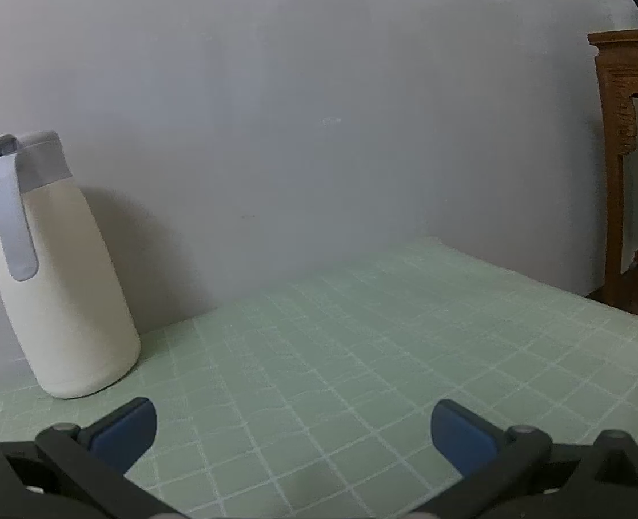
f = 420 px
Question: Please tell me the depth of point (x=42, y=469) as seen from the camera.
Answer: 6.8 cm

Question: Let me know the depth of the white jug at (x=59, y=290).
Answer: 33.4 cm

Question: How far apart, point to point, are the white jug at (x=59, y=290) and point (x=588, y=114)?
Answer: 100.9 cm

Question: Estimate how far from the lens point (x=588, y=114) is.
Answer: 77.5 cm

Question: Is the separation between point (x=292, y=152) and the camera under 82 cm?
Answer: yes

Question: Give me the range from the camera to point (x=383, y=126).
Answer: 57.9 cm

